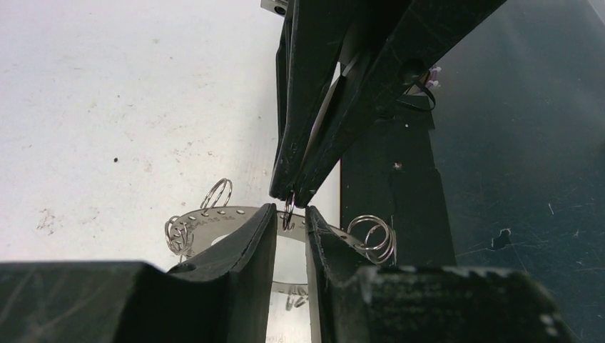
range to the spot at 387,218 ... 37 cm
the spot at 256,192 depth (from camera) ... 39 cm
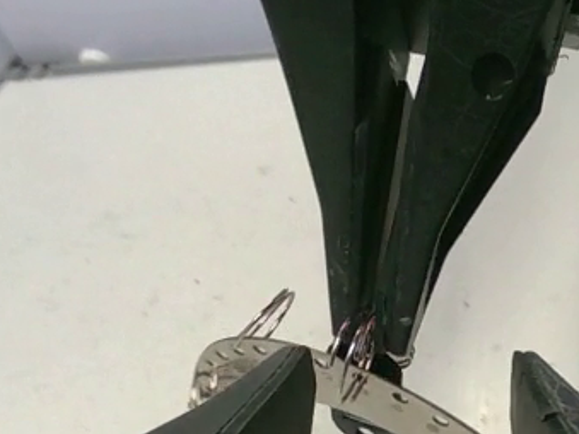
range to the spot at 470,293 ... 52 cm
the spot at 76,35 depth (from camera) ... 99 cm
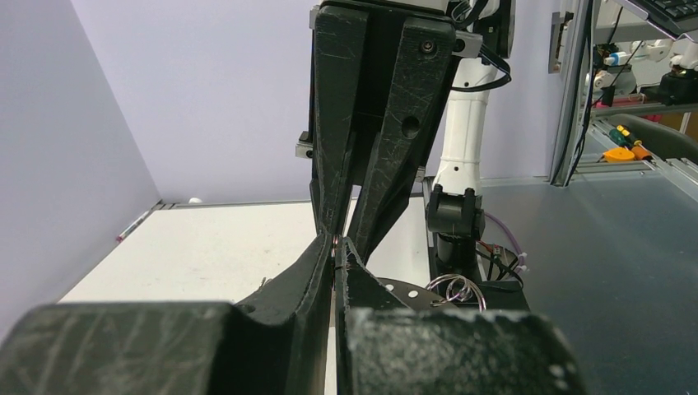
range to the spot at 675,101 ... 111 cm
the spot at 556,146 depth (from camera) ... 75 cm
